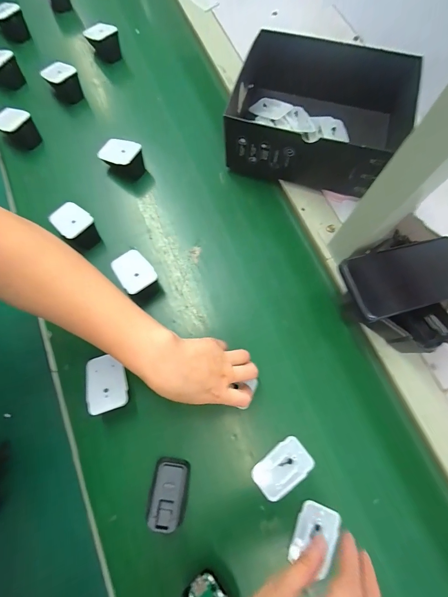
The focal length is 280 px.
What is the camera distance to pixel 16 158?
1.609 ft

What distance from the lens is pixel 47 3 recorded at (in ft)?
1.898

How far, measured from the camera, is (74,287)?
0.250m

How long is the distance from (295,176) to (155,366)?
34.4cm

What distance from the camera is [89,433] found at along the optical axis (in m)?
0.423

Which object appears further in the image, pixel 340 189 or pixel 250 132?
pixel 340 189

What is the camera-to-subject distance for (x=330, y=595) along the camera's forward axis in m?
0.214

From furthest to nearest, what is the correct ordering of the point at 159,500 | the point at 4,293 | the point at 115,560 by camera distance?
the point at 115,560 > the point at 159,500 > the point at 4,293

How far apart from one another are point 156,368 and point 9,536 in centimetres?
33.1

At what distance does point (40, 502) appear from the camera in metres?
0.382

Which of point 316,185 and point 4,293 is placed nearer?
point 4,293

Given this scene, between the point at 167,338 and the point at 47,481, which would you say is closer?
the point at 167,338

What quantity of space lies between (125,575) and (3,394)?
282mm

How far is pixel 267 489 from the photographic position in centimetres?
33.6

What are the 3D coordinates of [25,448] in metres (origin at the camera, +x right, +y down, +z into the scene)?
(-0.272, 0.206, 0.389)

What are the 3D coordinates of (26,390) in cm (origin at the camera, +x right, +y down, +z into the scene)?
(-27.4, 12.7, 39.3)

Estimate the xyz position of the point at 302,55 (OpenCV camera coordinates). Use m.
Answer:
(0.112, -0.344, 0.401)

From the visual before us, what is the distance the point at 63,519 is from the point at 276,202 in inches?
21.91

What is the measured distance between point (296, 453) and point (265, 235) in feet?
1.128

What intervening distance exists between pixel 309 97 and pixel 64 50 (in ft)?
1.747

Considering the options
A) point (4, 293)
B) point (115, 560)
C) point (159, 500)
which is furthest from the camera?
point (115, 560)

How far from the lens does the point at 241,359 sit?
337 millimetres

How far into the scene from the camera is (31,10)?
596 millimetres
